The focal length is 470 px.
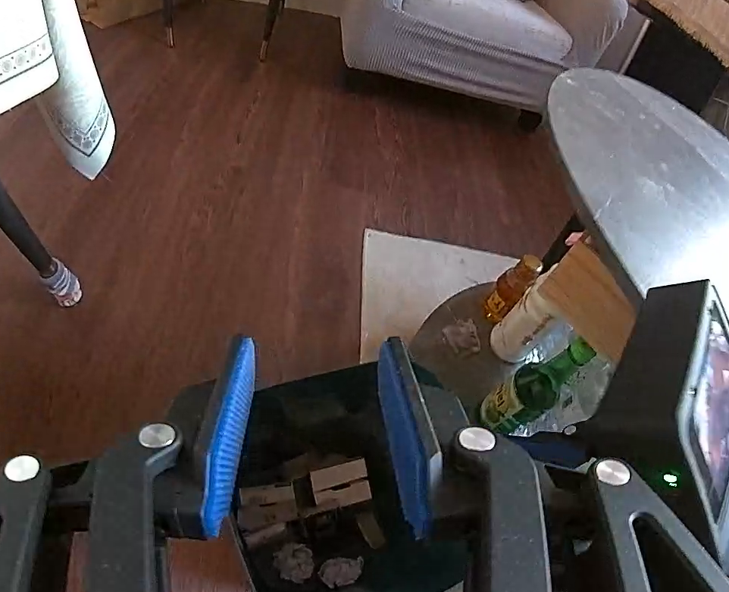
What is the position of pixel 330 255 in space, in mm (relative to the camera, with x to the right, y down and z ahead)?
(-64, -74, 865)

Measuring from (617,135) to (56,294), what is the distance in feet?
2.546

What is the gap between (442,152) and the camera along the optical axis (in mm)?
1142

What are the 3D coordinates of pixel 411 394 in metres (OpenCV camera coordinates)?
(0.010, 0.021, 0.097)

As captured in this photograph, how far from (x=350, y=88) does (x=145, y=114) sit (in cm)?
57.7

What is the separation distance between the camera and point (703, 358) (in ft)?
0.379

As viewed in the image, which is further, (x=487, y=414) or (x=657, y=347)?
(x=487, y=414)

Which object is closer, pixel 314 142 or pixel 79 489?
pixel 79 489

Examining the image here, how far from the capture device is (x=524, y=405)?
1.647 feet

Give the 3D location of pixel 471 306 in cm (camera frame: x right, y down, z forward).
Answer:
(16.3, 1.8, 70.0)

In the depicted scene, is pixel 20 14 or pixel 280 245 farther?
pixel 280 245

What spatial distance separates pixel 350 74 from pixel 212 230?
731 mm

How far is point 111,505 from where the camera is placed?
6.1 cm

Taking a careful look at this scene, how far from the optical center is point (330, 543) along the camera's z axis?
0.555m

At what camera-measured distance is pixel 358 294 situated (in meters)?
0.830

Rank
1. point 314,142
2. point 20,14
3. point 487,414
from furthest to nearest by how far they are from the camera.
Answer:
point 314,142 → point 487,414 → point 20,14

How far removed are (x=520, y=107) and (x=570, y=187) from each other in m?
1.075

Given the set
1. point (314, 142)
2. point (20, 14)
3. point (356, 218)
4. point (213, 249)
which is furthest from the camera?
point (314, 142)

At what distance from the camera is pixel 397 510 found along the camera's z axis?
574 mm

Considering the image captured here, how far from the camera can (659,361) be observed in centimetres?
12.4

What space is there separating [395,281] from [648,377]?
0.750 metres

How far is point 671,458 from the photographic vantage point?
96 millimetres

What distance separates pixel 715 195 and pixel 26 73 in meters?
0.634
